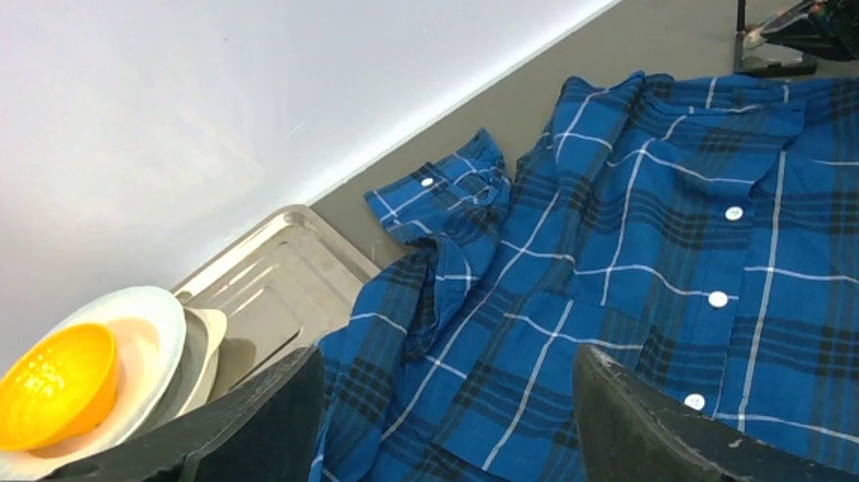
Only counting the approach direction, the shirt seen at [711, 230] is forward of the fingertip plane by 9.9 inches.
The side of the gripper that the shirt seen at [711, 230] is on is the right.
